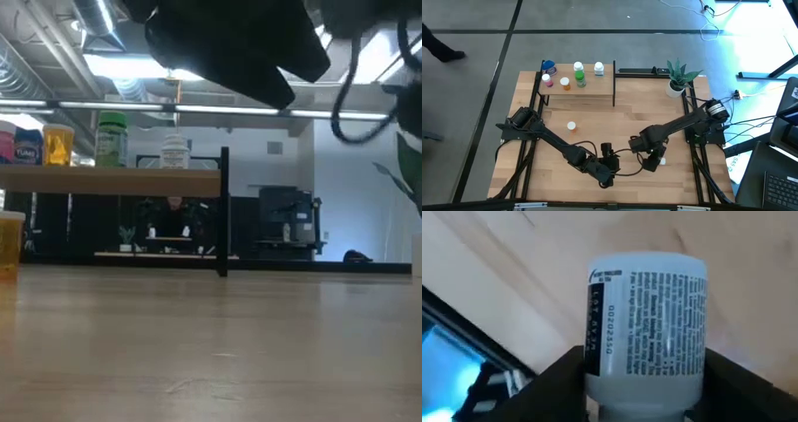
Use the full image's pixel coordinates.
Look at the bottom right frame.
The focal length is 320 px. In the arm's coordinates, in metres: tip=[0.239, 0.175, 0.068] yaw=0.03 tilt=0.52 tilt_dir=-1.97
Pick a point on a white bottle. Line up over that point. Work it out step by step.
White bottle: at (646, 327)
Where the gripper would land: (666, 232)
Offset right in the picture ≈ 0.001 m
Offset up in the picture ≈ 0.034 m (measured parallel to the ground, though from here the point appears below the landing spot)
Picture right, in the arm's axes = (cos(yaw), sin(yaw)) = (cos(0.03), sin(0.03)) = (1.000, 0.030)
Picture up, in the arm's axes = (-sin(yaw), cos(yaw)) = (-0.030, 1.000)
Move = offset right * picture right + offset up * picture up = 0.001 * (1.000, 0.030) + 0.034 * (-0.030, 1.000) = (0.000, 0.034) m
Goal = tip + move = (0.239, 0.175) + (0.000, 0.034) = (0.239, 0.209) m
Length of the move = sqrt(0.000^2 + 0.034^2) = 0.034 m
Lined up before moving (within 0.02 m)? 0.034 >= 0.02, so no
